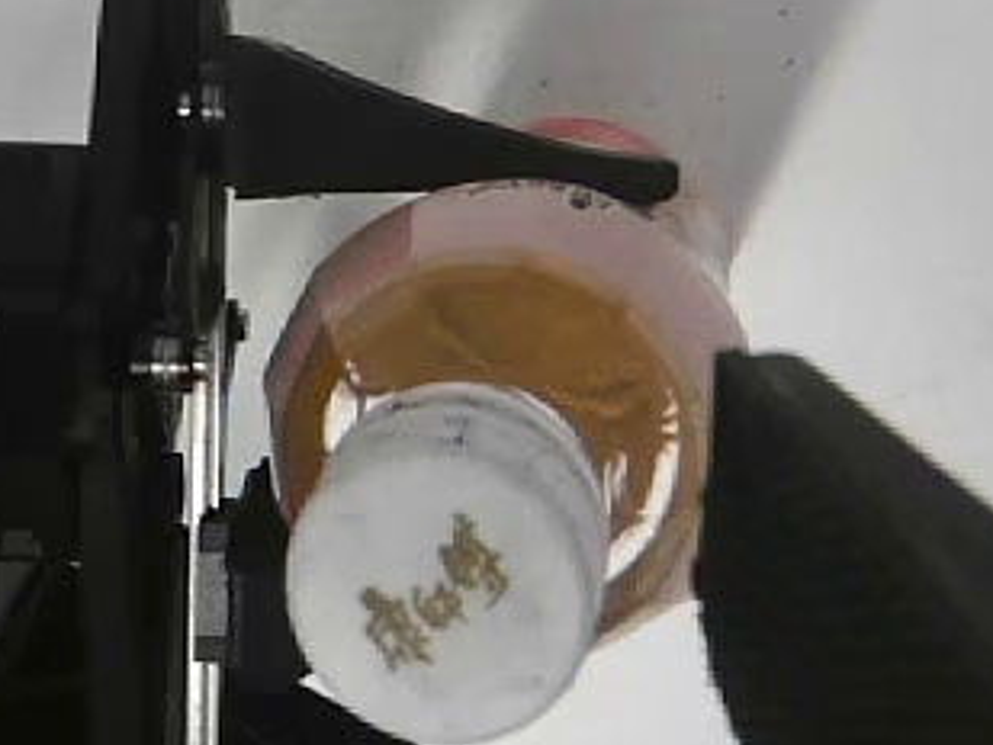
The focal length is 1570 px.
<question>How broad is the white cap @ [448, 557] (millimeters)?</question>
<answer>roughly 28 millimeters</answer>
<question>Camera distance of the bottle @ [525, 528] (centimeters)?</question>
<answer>roughly 13.6 centimeters</answer>
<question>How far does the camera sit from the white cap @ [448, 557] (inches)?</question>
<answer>roughly 5.4 inches</answer>
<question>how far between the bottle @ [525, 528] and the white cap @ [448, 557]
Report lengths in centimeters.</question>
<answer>roughly 0.7 centimeters</answer>
